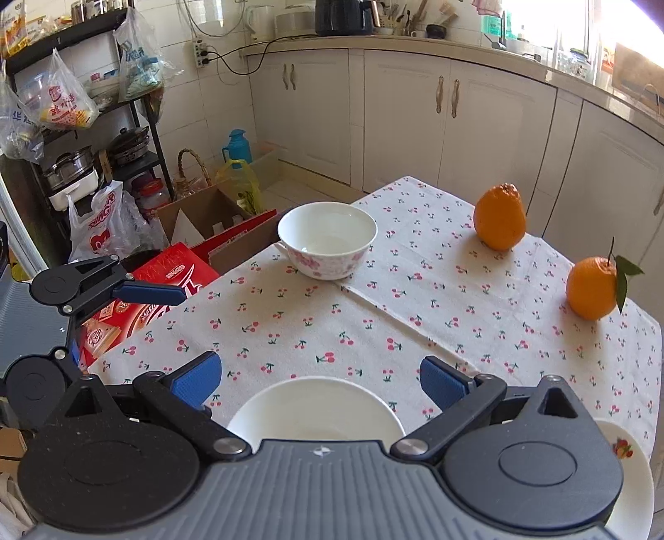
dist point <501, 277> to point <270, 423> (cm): 33.3
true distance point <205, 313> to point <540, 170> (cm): 101.0
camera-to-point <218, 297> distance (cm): 34.8
